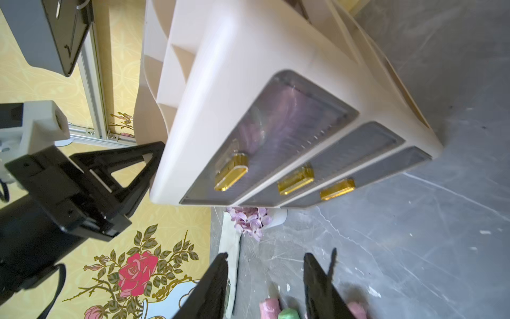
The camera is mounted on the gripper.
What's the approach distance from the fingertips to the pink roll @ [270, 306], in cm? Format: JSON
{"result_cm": 12.8}
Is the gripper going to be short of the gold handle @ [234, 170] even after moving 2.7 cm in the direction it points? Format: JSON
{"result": true}
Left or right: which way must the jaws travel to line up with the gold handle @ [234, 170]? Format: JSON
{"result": "left"}
